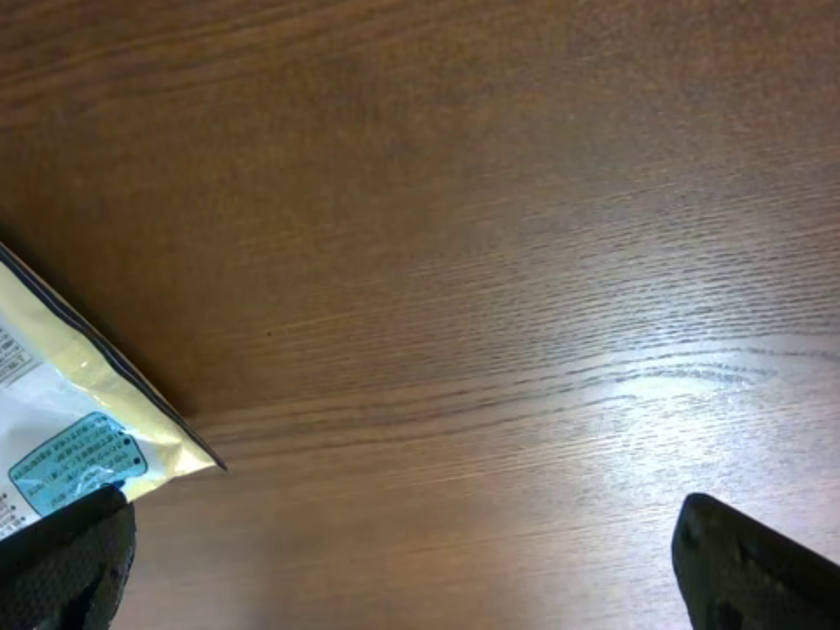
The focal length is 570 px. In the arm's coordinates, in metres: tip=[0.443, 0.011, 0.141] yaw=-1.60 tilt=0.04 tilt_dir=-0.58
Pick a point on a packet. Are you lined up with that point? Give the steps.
Packet: at (7, 417)
Where the gripper would land: (395, 260)
Offset right in the picture ≈ -0.156 m
Offset up in the picture ≈ -0.058 m
Picture right, in the arm's axes = (cos(yaw), sin(yaw)) = (cos(-1.60), sin(-1.60)) = (-0.029, -1.000)
Picture up, in the arm's axes = (-sin(yaw), cos(yaw)) = (1.000, -0.029)
Move = offset right · picture right + offset up · picture up = -0.156 · (-0.029, -1.000) + (-0.058) · (1.000, -0.029) = (-0.053, 0.158) m
New position = tip + move = (0.443, 0.011) + (-0.053, 0.158) = (0.390, 0.169) m
Distance to move = √((-0.053)² + 0.158²) = 0.167 m
Lined up (within 0.02 m)? 0.167 ≥ 0.02, so no
